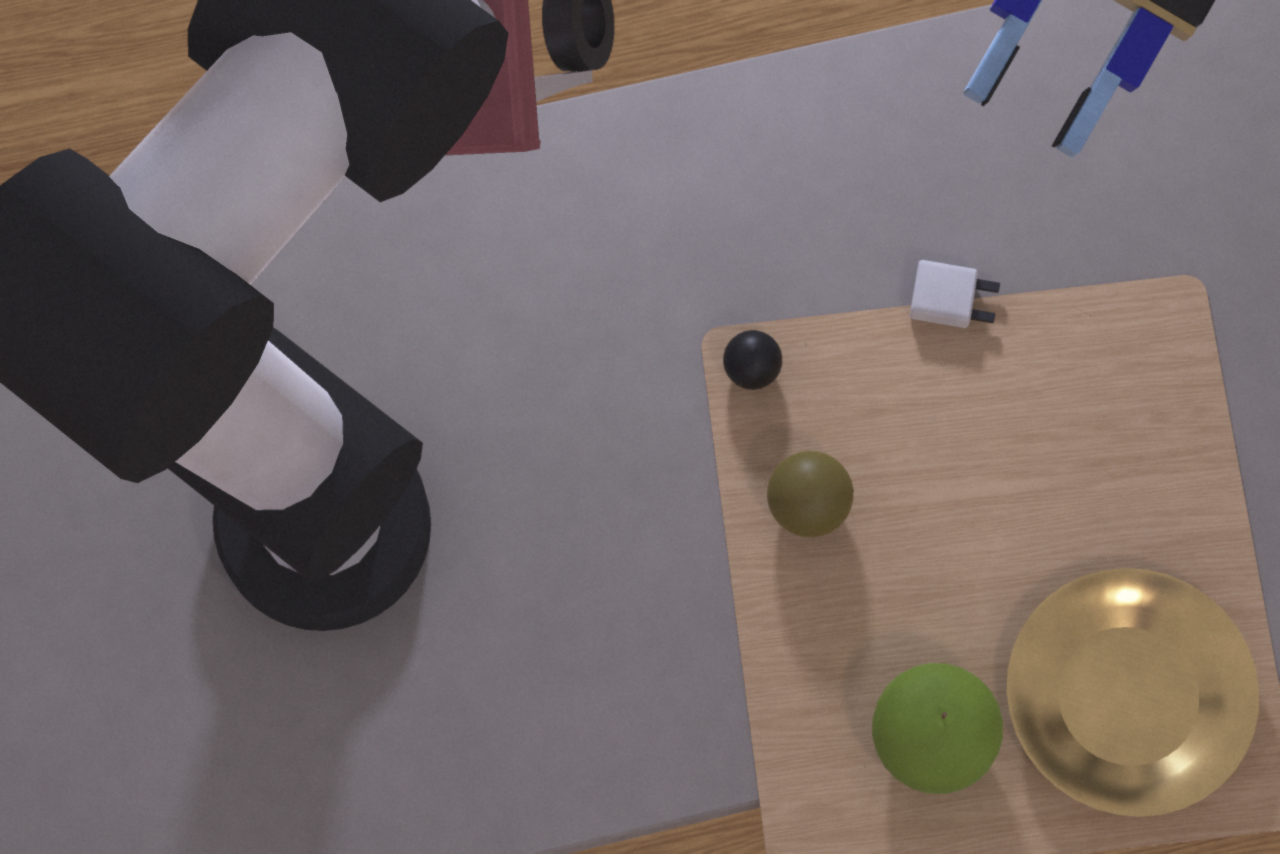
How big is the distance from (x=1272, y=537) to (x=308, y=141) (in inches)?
31.88

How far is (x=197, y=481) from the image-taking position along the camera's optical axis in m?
1.659

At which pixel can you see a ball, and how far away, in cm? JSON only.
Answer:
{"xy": [752, 359], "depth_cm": 184.1}

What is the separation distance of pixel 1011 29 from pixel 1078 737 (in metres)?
0.466

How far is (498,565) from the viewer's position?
6.051ft

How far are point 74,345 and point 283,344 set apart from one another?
1.406 ft

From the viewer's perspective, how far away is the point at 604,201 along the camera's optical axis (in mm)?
1918

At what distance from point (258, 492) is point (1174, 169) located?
0.716 meters

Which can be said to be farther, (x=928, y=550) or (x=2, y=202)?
(x=928, y=550)

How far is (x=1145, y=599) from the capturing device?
71.64 inches

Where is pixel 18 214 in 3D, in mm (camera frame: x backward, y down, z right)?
(-1254, -95, -279)

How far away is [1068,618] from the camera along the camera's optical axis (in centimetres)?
181.7

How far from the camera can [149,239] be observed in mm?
1262

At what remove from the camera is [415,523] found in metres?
1.817

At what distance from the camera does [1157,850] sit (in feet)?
8.849

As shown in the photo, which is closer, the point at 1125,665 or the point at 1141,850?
the point at 1125,665

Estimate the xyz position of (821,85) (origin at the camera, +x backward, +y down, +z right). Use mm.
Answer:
(-1942, -238, 126)

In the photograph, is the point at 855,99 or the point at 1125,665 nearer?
the point at 1125,665
